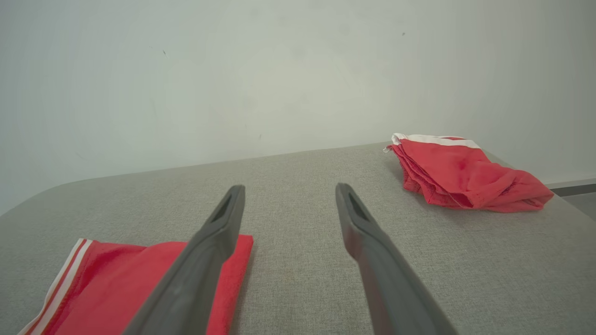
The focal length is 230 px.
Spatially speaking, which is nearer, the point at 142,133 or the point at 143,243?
the point at 143,243

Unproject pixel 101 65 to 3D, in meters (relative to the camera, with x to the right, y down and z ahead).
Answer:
(-0.504, -0.309, 0.565)

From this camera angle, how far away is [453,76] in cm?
56.4

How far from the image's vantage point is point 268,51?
0.548m

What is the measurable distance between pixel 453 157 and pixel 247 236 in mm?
312

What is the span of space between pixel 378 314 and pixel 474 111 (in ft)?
2.437

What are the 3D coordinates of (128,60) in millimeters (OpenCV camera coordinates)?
(-426, -314, 559)

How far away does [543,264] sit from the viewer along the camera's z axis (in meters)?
0.213

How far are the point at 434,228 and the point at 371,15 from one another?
49.9 cm

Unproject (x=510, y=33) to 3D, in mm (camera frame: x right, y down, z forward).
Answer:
(505, -363, 514)

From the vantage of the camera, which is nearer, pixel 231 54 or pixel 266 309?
pixel 266 309

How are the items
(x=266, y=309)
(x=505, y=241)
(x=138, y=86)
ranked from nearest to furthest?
(x=266, y=309)
(x=505, y=241)
(x=138, y=86)

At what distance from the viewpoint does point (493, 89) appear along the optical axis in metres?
0.576

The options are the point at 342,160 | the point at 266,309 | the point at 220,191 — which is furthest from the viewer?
the point at 342,160

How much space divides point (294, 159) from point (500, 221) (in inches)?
13.10

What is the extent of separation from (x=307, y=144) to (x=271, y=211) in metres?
0.377

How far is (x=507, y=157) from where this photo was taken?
2.185 feet

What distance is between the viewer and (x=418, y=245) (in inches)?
9.72

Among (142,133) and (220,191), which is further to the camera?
(142,133)

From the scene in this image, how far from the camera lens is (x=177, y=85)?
23.14 inches

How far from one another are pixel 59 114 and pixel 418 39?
0.980m

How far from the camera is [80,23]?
519 mm

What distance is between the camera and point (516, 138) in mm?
638
